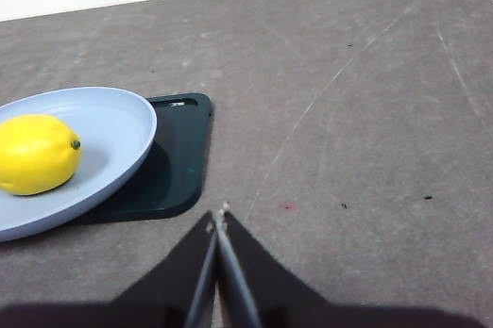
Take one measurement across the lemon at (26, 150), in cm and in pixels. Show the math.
True size ~ 6.0 cm
Edge pixels: (15, 116), (40, 192)
Apparent size = sqrt((40 - 15)**2 + (192 - 116)**2) = 80 px
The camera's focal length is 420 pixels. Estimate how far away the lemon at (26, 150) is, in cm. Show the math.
Depth = focal length * true size / apparent size = 420 * 6.0 / 80 = 31.5 cm
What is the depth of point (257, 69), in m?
0.46
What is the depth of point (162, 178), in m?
0.32
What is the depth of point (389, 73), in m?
0.41
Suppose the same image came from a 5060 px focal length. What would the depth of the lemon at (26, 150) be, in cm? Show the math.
Depth = focal length * true size / apparent size = 5060 * 6.0 / 80 = 379.5 cm
